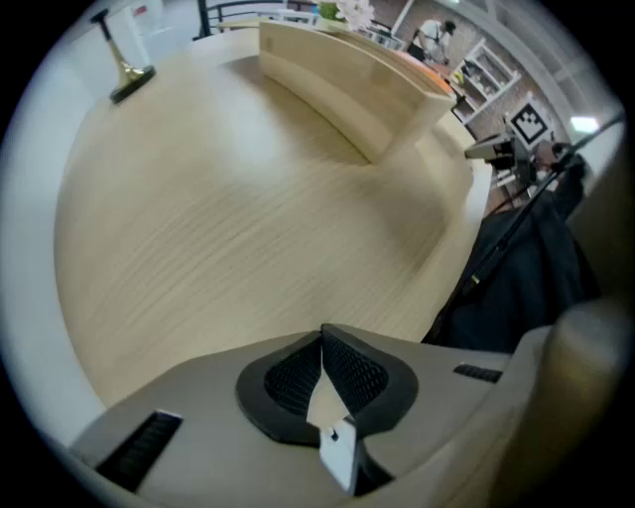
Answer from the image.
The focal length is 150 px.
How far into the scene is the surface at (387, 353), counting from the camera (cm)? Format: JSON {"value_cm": 6.3}
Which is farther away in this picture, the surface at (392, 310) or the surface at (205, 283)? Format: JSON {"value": "surface at (392, 310)"}
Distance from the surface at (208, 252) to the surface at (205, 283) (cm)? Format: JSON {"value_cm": 2.3}
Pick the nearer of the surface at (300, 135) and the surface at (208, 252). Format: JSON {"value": "surface at (208, 252)"}
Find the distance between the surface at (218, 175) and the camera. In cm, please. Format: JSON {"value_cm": 11.1}
